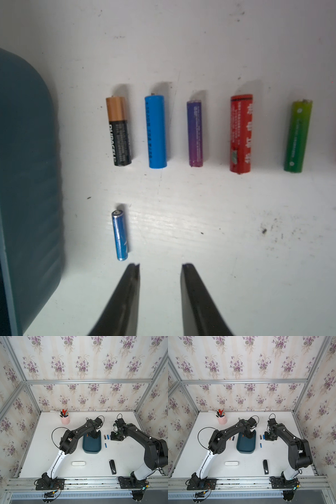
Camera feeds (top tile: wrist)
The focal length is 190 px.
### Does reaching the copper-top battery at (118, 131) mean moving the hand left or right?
left

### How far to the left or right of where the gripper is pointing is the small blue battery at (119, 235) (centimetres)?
3.2 cm left

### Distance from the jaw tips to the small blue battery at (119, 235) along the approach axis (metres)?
0.061 m

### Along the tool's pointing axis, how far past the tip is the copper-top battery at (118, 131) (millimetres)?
73 mm

